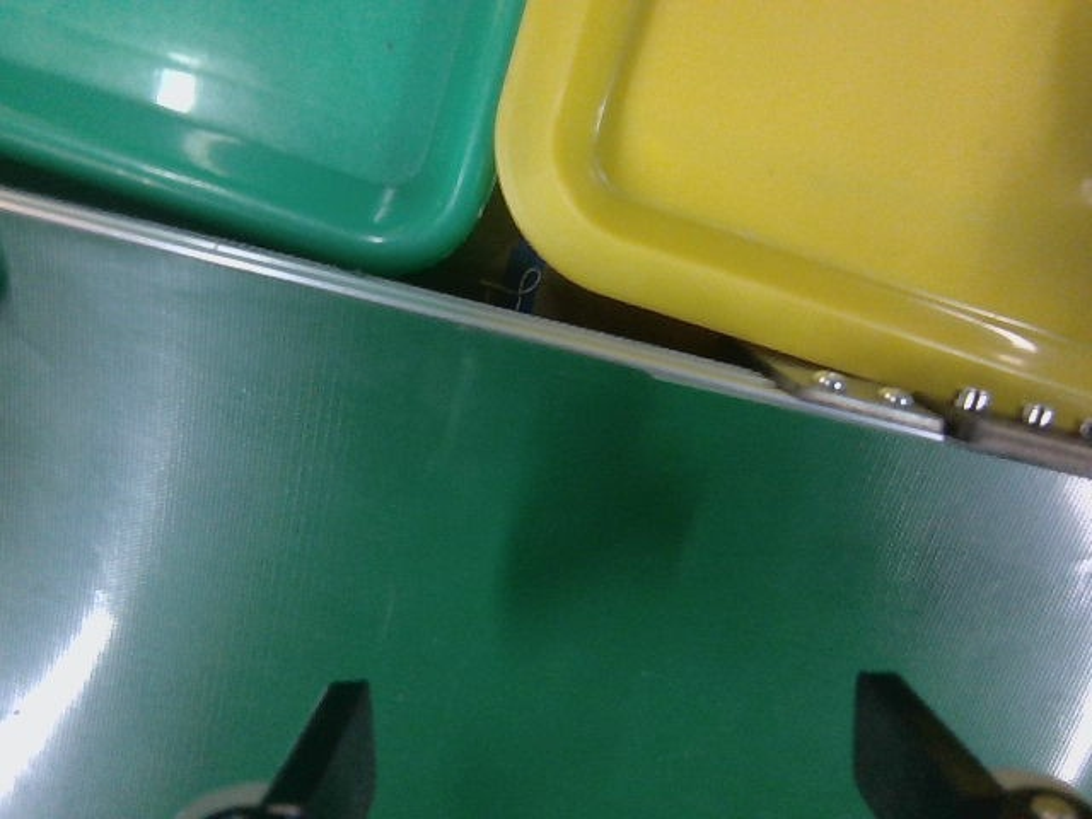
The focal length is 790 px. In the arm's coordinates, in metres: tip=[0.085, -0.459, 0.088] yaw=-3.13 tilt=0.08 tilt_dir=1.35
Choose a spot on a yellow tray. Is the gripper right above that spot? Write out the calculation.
Yellow tray: at (840, 183)
Spot straight below the gripper: (602, 643)
Gap right in the image ~ 0.069 m
Gap up in the image ~ 0.104 m
Image right, in the arm's axes = (cos(yaw), sin(yaw)) = (cos(-3.13), sin(-3.13)) = (-1.000, -0.012)
Image up, in the arm's axes = (-sin(yaw), cos(yaw)) = (0.012, -1.000)
Move = gap right * image right + gap up * image up = 0.069 * (-1.000, -0.012) + 0.104 * (0.012, -1.000) = (-0.068, -0.105) m
New position = tip + move = (0.085, -0.459) + (-0.068, -0.105) = (0.017, -0.564) m
Length of the move = sqrt((-0.068)**2 + (-0.105)**2) = 0.125 m
Lined up (within 0.02 m)? 0.125 >= 0.02, so no
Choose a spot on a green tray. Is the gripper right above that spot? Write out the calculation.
Green tray: at (313, 128)
Spot straight below the gripper: (602, 643)
Gap right in the image ~ -0.075 m
Gap up in the image ~ 0.123 m
Image right, in the arm's axes = (cos(yaw), sin(yaw)) = (cos(-3.13), sin(-3.13)) = (-1.000, -0.012)
Image up, in the arm's axes = (-sin(yaw), cos(yaw)) = (0.012, -1.000)
Move = gap right * image right + gap up * image up = -0.075 * (-1.000, -0.012) + 0.123 * (0.012, -1.000) = (0.076, -0.122) m
New position = tip + move = (0.085, -0.459) + (0.076, -0.122) = (0.161, -0.581) m
Length of the move = sqrt(0.076**2 + (-0.122)**2) = 0.144 m
Lined up (within 0.02 m)? 0.144 >= 0.02, so no
